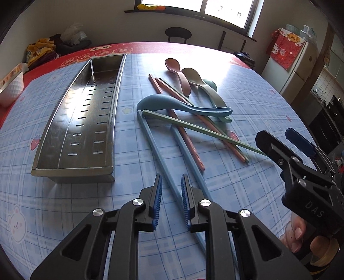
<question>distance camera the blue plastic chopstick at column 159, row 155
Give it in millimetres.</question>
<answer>151 millimetres</answer>
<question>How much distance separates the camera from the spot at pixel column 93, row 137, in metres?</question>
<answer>0.154 metres</answer>
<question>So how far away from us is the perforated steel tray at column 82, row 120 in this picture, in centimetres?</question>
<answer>16.6 centimetres</answer>
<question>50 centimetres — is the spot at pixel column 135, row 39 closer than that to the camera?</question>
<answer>no</answer>
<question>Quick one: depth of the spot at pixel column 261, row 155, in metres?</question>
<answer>0.179 metres</answer>
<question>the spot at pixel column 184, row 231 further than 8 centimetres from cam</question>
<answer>yes</answer>
